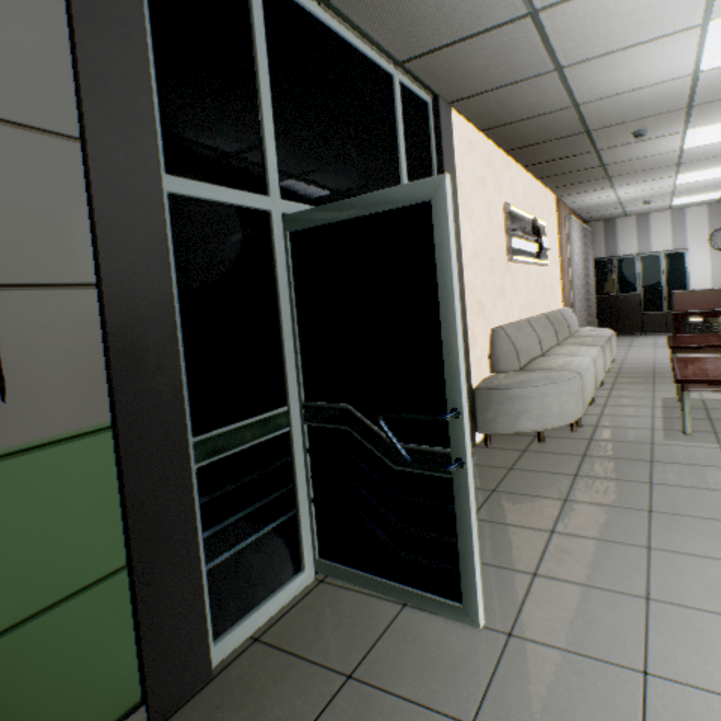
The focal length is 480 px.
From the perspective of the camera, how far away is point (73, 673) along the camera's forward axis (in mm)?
1618

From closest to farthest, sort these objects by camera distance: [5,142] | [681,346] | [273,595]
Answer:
[5,142]
[273,595]
[681,346]

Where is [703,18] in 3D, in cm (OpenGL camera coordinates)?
(247, 247, -332)

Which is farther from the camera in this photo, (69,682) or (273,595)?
(273,595)

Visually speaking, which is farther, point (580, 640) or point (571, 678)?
point (580, 640)

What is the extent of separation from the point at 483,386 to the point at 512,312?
2.01 m

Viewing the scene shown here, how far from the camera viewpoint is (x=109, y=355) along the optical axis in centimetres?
167

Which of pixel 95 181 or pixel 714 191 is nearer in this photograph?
pixel 95 181

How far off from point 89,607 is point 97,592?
46 millimetres

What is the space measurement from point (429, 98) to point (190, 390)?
3.58 metres

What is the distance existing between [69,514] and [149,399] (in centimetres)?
44

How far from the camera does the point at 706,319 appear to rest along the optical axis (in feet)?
32.3

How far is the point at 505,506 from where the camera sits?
11.2ft

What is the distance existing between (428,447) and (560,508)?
162cm

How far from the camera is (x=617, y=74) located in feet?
13.4

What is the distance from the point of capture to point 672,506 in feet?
10.5

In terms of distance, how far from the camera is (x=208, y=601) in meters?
2.09

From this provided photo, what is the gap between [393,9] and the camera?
9.43ft

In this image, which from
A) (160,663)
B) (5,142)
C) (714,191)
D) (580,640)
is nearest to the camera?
(5,142)

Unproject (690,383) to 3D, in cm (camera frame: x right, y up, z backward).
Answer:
(301, -19, -446)

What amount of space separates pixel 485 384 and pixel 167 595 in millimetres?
3467

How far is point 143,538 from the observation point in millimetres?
1796

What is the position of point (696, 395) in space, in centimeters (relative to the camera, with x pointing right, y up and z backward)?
(417, -40, -607)
